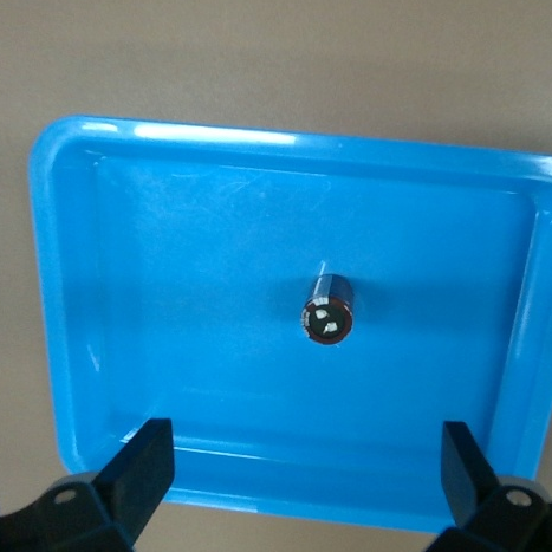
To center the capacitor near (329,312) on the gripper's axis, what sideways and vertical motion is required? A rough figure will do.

right by 1 centimeter, up by 3 centimeters

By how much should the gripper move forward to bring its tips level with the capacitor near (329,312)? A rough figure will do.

10 centimeters

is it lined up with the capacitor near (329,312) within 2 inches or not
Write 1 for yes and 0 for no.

1

